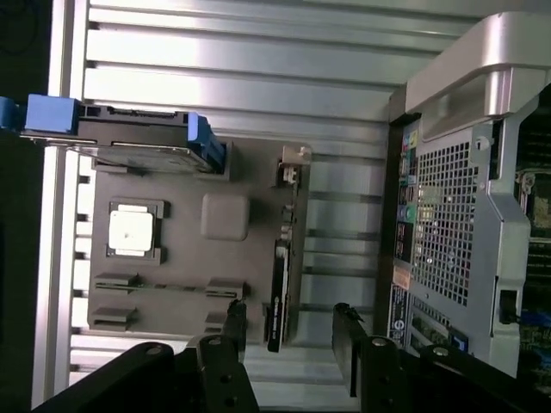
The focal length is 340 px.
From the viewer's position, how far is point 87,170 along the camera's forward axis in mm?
354

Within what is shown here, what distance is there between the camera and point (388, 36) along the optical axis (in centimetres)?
36.0

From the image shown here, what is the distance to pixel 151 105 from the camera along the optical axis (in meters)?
0.356

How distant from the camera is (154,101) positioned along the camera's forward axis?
35.6cm

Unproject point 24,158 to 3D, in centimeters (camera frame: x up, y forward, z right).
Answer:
(18.3, 118.5, -88.5)

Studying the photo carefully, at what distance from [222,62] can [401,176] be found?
0.725 ft

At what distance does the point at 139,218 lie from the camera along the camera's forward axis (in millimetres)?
335

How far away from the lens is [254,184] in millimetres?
352

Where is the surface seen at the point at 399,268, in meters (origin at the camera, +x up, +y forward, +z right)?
(-0.057, 0.333, 0.122)

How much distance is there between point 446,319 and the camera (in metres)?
0.246

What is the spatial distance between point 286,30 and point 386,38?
10.7 centimetres

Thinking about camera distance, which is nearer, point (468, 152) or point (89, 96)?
point (468, 152)

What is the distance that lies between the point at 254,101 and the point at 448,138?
0.193m

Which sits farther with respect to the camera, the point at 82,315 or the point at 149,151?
the point at 82,315

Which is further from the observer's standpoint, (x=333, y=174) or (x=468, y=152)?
(x=333, y=174)

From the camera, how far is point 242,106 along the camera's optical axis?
1.172 ft

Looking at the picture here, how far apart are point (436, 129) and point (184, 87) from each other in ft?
0.819
